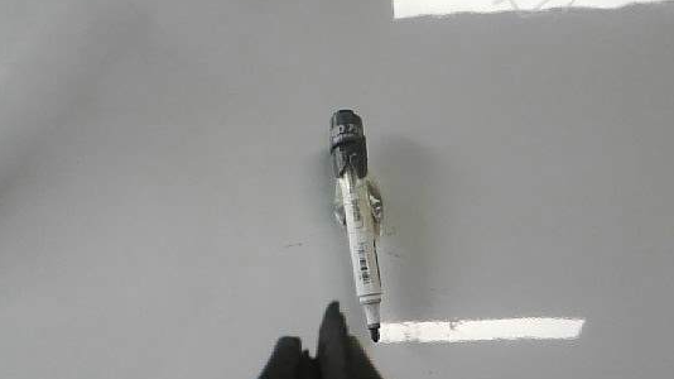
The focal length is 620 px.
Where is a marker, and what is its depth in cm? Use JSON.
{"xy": [360, 212], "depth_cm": 35.0}
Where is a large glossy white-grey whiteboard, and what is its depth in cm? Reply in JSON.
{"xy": [133, 229], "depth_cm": 38.1}
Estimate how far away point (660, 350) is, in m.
0.352
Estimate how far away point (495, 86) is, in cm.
39.5
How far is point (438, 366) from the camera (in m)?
0.355
